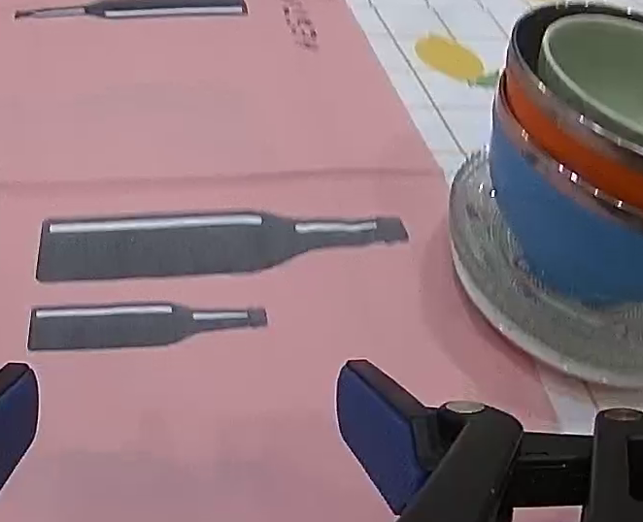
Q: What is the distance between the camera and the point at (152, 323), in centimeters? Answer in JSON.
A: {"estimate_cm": 29.1}
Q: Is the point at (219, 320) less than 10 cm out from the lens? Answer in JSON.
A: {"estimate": false}
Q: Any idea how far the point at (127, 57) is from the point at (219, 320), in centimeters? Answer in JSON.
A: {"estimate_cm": 23.0}
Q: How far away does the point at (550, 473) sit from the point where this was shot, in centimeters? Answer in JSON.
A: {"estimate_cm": 9.9}
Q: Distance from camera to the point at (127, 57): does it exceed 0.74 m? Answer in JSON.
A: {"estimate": false}
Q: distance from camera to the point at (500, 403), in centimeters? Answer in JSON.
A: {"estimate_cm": 28.1}
